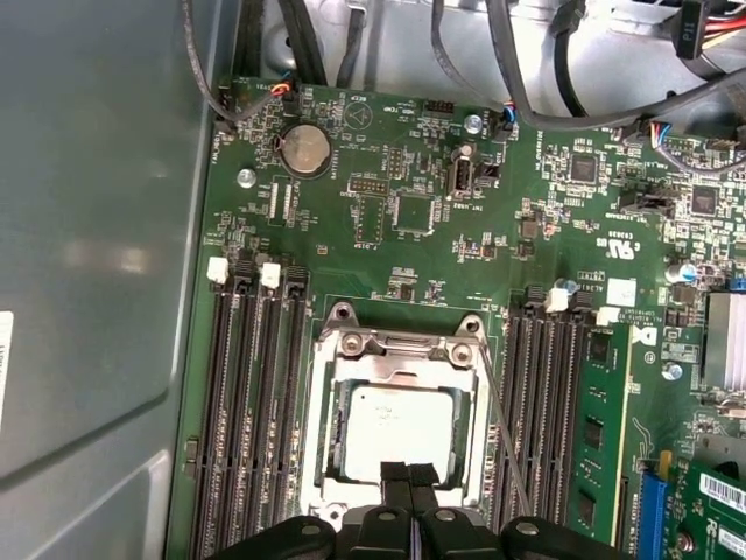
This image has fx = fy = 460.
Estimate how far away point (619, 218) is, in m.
0.206
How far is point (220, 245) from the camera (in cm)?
19.4
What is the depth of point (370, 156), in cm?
19.9
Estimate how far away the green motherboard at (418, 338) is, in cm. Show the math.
Physical size ≈ 22.6 cm
Edges: (192, 317), (704, 366)
Size in the image = √((704 - 192)² + (366 - 317)²) = 514 px
Depth = focal length × physical size / size in the image = 460 × 22.6 / 514 = 20.2 cm
